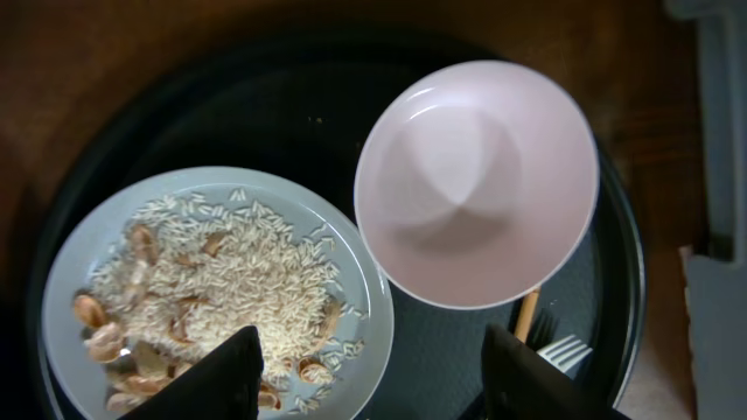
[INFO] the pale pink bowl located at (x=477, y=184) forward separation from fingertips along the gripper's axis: 0.141 m.
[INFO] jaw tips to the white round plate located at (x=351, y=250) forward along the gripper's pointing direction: 0.121 m.
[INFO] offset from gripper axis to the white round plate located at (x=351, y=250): 0.013 m left, 0.047 m down.
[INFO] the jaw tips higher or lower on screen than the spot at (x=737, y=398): Higher.
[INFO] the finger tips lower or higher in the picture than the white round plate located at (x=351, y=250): Lower.
